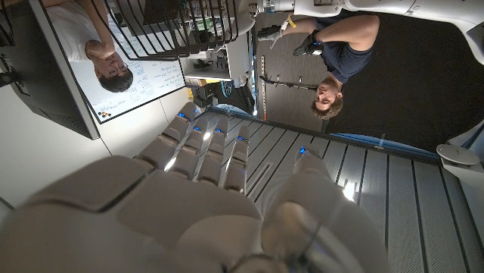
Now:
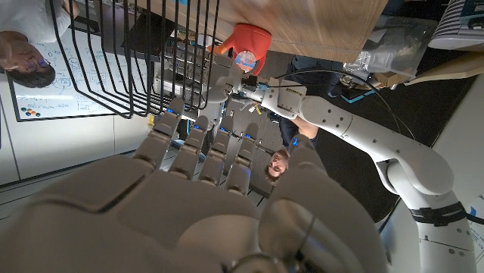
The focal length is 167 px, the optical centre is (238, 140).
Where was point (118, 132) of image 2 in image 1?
[167, 110]
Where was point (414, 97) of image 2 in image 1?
out of view
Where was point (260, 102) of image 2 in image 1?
[292, 11]
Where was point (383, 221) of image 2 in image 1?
[475, 129]
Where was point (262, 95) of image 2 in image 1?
[293, 1]
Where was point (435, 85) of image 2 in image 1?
out of view
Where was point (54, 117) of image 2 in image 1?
[120, 114]
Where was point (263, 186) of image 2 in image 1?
[312, 125]
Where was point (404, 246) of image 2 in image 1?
out of view
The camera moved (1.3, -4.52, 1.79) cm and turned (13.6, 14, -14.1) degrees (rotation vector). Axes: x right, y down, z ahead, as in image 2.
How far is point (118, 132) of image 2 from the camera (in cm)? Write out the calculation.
In image 1: (167, 110)
Lens distortion: small
Corrected for the turn = (167, 110) rotated by (-13.6, -14, 14.1) degrees = (122, 125)
Disparity in y = 125 - 132 = -7 px, too small to triangulate
Depth ≈ 220.8 cm
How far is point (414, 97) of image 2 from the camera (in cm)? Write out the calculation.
In image 1: out of view, so can't triangulate
Depth ≈ 134.4 cm
